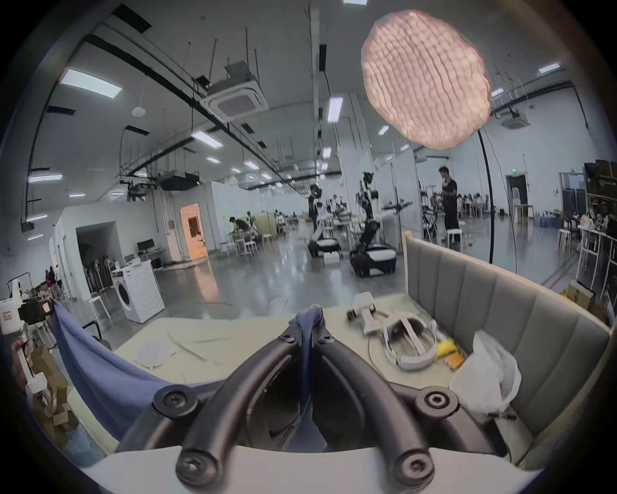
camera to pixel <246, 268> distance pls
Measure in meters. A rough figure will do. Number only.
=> 4.3
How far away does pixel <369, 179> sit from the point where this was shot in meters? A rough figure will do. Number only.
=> 2.5
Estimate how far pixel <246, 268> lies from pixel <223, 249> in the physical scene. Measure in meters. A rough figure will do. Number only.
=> 3.0
